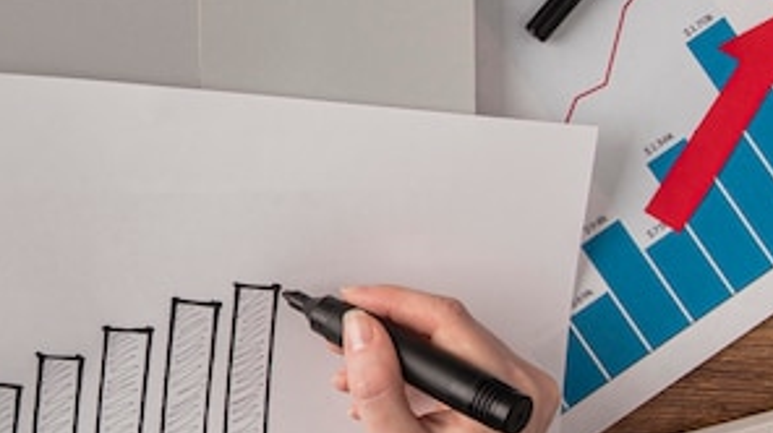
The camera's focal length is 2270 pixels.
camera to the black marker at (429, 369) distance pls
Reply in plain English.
The black marker at (429, 369) lies at roughly 0.907 m from the camera.
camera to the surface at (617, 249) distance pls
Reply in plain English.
The surface at (617, 249) lies at roughly 0.963 m from the camera.
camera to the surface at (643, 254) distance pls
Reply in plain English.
The surface at (643, 254) lies at roughly 0.962 m from the camera.
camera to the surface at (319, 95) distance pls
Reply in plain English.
The surface at (319, 95) lies at roughly 0.943 m from the camera.
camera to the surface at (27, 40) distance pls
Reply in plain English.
The surface at (27, 40) lies at roughly 0.943 m from the camera.
